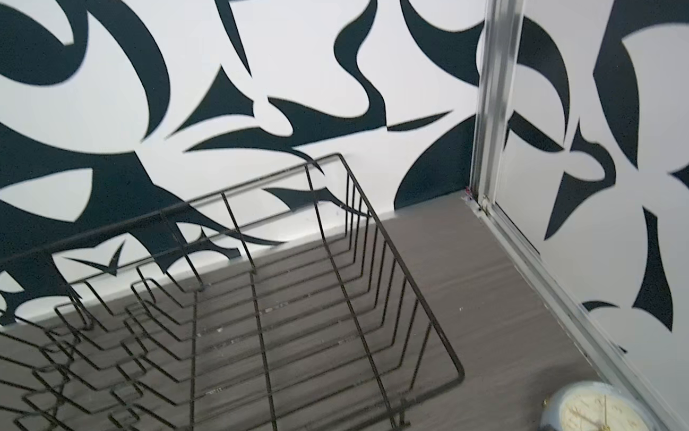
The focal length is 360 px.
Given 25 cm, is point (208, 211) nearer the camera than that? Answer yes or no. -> no
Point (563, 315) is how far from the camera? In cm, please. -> I'd say 43.1 cm.
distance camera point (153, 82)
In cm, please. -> I'd estimate 43.8 cm.
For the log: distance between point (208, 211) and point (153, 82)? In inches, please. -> Around 6.8 in.
